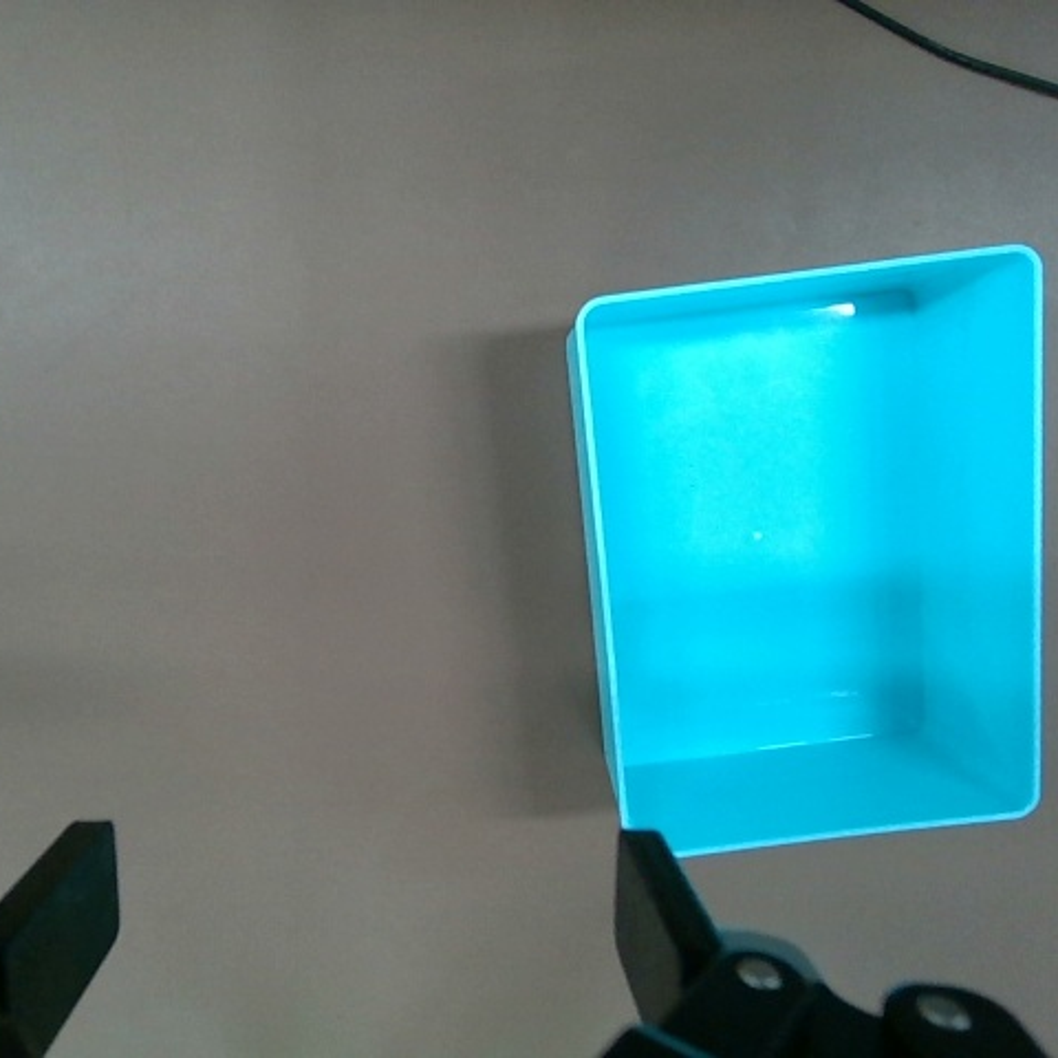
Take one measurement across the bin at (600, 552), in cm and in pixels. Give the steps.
True size: about 25.1 cm
Edges: (589, 576), (1043, 533)
Size in pixels = sqrt((1043 - 589)^2 + (576 - 533)^2) = 456 px
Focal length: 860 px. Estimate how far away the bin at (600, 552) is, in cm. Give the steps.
Distance from the camera = focal length * true size / size in pixels = 860 * 25.1 / 456 = 47.3 cm
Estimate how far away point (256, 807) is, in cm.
59.7
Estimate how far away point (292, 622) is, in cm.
57.4
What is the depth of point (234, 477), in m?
0.557
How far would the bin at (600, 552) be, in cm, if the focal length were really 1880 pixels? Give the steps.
Distance from the camera = focal length * true size / size in pixels = 1880 * 25.1 / 456 = 103.5 cm
